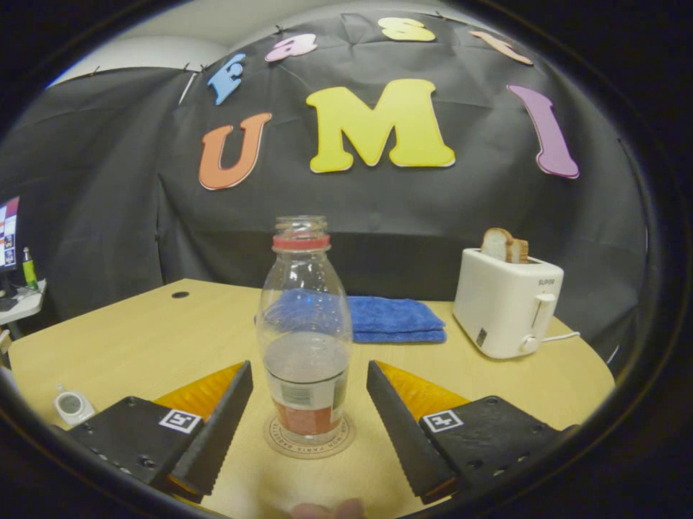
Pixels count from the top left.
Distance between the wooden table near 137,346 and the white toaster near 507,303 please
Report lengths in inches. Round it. 24 inches.
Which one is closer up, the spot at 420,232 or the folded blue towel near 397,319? The folded blue towel near 397,319.
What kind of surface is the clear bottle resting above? A light wooden table
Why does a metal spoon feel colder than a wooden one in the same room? Metal conducts heat away from your hand faster than wood does.
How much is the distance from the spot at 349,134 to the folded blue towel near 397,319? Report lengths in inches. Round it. 19 inches.
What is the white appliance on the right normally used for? Toasting bread
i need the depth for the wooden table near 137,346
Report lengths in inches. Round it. 10 inches.
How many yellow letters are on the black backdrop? There are two yellow letters.
